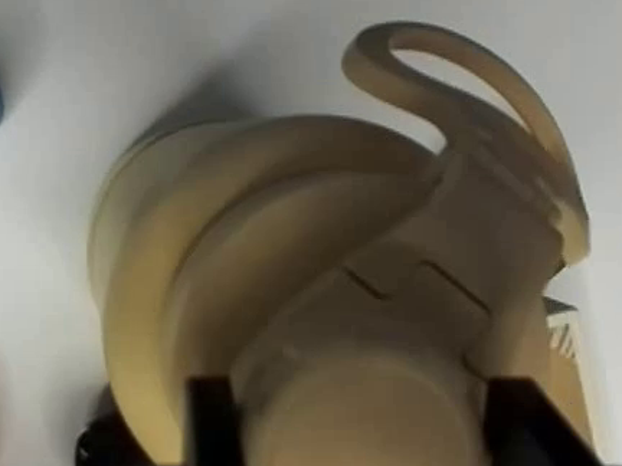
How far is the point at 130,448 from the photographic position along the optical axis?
1.277 ft

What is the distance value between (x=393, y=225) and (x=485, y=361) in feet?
0.098

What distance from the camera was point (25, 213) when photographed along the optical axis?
0.399m

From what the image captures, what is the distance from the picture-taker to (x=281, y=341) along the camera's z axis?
17.3cm

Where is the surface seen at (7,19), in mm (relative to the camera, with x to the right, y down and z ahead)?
(-113, -80, 391)

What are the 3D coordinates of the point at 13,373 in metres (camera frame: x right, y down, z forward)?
(-0.118, 0.055, 0.404)

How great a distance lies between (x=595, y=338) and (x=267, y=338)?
30.6 cm

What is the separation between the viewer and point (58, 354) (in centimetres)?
40.7

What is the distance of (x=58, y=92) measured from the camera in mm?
397

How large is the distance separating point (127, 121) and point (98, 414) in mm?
117

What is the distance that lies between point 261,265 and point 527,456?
0.069m

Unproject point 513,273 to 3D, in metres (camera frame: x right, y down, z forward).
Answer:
(0.034, 0.007, 0.189)

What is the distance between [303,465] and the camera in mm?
166

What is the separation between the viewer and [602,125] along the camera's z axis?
44.4 centimetres

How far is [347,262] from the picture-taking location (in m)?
0.188

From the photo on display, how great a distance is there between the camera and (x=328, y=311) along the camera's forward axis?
17.7cm

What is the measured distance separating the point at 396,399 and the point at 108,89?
0.264m

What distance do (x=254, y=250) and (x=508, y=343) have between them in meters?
0.050
